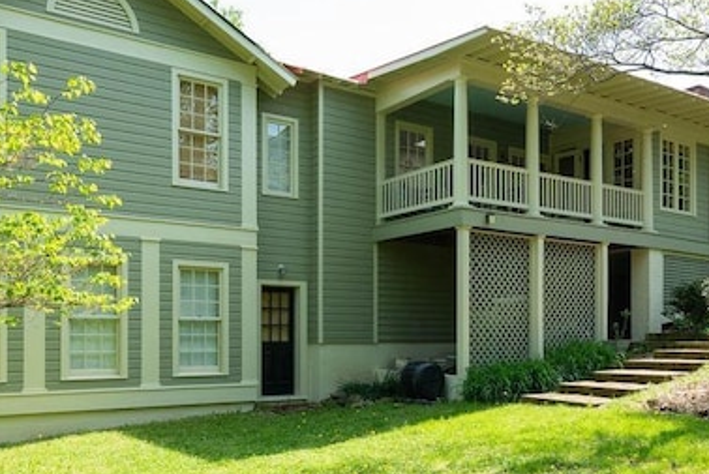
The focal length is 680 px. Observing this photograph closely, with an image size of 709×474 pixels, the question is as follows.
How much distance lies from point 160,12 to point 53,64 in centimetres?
207

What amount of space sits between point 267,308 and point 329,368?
1.64 metres

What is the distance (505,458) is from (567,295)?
7.46 m

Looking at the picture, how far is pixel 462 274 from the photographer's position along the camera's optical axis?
11625 mm

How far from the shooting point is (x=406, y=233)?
12872mm

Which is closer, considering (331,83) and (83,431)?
(83,431)

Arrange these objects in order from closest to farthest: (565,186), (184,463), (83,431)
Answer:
(184,463)
(83,431)
(565,186)

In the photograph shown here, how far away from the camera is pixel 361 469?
654 cm

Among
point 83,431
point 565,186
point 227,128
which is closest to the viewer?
point 83,431

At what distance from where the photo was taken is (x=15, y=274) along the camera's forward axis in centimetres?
636

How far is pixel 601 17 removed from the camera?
30.7 ft

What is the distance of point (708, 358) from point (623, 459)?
6208mm

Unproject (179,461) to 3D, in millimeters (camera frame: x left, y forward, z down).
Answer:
(1971, 7413, 2527)

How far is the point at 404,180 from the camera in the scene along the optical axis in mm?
13261

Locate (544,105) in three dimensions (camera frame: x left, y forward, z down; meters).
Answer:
(-3.87, 14.33, -2.67)

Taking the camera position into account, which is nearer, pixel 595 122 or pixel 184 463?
pixel 184 463

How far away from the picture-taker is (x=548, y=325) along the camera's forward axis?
1307 cm

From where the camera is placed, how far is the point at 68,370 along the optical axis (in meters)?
9.79

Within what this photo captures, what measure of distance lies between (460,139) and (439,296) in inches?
160

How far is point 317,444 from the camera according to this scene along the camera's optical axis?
8064 mm

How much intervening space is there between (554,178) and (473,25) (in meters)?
3.64

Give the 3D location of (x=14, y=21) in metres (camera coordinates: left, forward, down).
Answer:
(4.93, 9.73, -3.12)

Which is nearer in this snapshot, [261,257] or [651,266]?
[261,257]
